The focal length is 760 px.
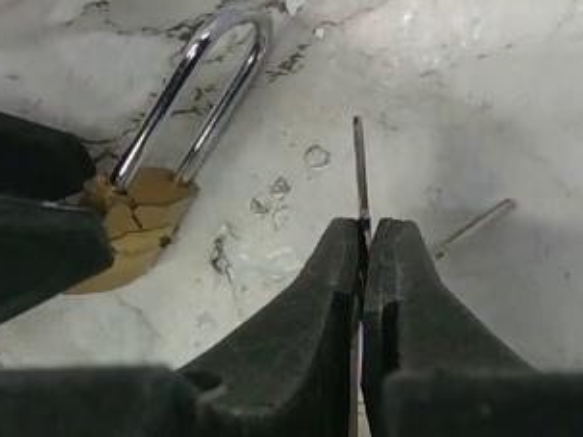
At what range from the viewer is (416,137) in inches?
6.47

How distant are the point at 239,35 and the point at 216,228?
0.152 ft

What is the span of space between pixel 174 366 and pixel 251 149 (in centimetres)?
6.0

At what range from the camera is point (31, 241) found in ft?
0.500

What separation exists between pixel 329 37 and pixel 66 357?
11.1 cm

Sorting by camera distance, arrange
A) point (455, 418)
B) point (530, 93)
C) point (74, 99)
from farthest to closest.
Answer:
1. point (74, 99)
2. point (530, 93)
3. point (455, 418)

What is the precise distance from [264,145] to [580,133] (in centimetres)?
7.2

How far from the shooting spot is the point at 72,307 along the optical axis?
0.210 metres

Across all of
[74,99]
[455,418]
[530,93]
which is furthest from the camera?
[74,99]

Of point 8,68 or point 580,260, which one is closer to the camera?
point 580,260

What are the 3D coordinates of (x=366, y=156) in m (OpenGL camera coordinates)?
(0.017, 0.014, -0.170)

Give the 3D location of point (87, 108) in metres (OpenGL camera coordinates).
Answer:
(-0.051, 0.028, -0.198)

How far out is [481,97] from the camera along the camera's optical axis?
157 millimetres

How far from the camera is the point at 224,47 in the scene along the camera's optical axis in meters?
0.179

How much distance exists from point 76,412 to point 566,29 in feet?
0.451

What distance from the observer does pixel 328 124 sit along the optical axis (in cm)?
17.2

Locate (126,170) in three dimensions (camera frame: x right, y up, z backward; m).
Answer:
(-0.039, 0.012, -0.188)

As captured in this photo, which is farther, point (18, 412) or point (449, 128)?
point (449, 128)

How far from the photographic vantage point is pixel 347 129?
171 millimetres

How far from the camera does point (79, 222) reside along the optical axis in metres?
0.157

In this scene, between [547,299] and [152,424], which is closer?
[152,424]

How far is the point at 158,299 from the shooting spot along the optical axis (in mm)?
199
